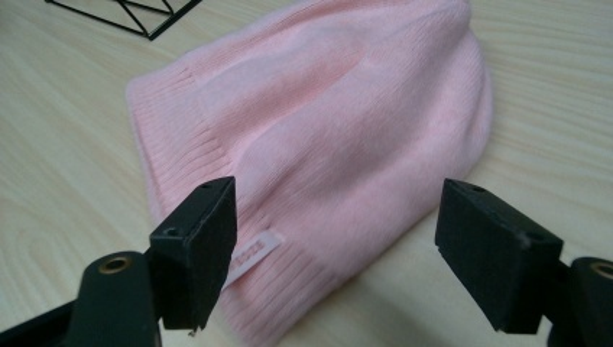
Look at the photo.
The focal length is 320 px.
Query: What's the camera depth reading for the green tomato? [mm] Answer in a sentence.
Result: I can't answer that: there isn't a green tomato in the photo.
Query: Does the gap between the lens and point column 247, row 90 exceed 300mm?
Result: no
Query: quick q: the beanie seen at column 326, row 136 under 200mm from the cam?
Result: yes
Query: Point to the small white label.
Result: column 255, row 255
